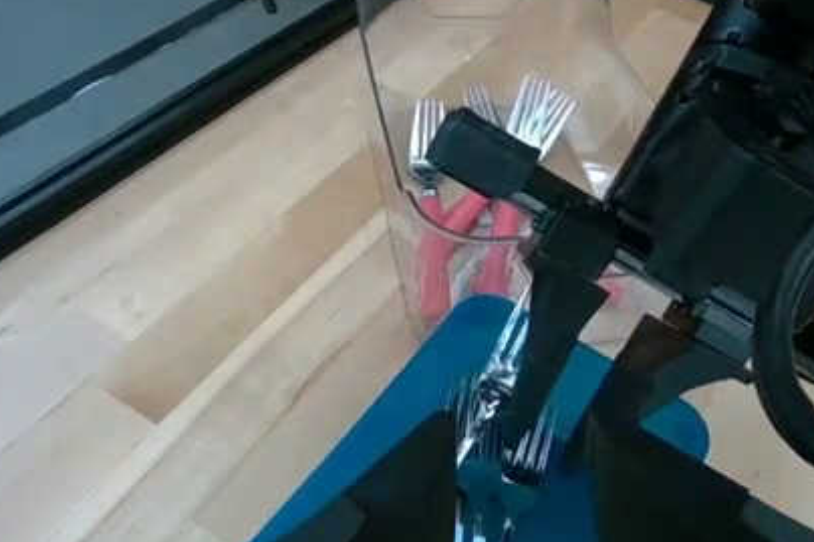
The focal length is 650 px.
* **Up or down in image to aim the fingers at the fork tines at (494, 440):** down
* **camera-to-fork tines at (494, 440) distance:** 10.6 inches
